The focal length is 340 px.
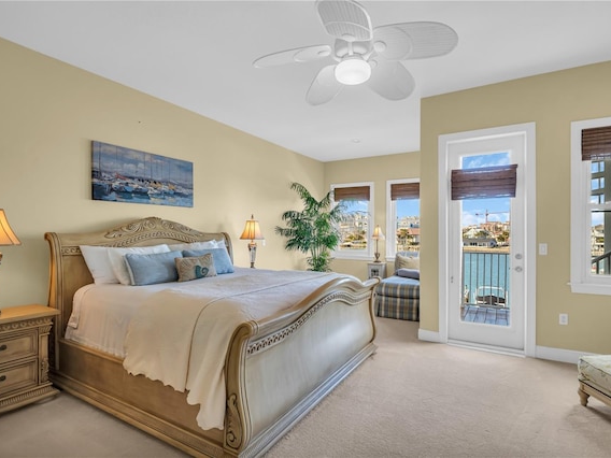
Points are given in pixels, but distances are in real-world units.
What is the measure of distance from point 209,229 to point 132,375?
8.17 feet

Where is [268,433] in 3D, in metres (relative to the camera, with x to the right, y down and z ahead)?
(-0.21, 1.17, 1.93)

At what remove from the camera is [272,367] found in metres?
2.02

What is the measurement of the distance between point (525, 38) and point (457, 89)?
1014 mm

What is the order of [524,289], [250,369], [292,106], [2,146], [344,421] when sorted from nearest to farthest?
[250,369], [344,421], [2,146], [524,289], [292,106]

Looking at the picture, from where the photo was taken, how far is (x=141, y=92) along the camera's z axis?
3726 millimetres

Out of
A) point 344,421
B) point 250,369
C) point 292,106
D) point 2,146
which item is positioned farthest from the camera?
point 292,106

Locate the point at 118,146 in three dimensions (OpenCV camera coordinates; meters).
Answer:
(-1.90, -0.84, 3.52)

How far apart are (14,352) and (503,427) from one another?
341 cm

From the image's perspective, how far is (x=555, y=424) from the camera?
2136 mm

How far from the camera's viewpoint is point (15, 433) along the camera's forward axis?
2199 millimetres

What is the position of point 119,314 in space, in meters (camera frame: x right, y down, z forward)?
(-1.31, 0.61, 2.45)

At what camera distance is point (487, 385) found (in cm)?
271

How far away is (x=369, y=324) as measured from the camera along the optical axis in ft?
11.4

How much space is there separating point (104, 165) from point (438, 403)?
3.65 m

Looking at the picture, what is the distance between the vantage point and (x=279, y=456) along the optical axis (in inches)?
74.4

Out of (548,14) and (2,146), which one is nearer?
(548,14)

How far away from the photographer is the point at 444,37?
1751 millimetres

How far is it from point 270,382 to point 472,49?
9.88 feet

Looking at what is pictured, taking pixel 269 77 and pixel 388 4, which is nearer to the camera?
pixel 388 4

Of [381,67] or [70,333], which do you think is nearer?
[381,67]

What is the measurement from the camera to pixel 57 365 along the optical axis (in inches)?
112

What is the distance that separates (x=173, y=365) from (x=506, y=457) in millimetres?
1947
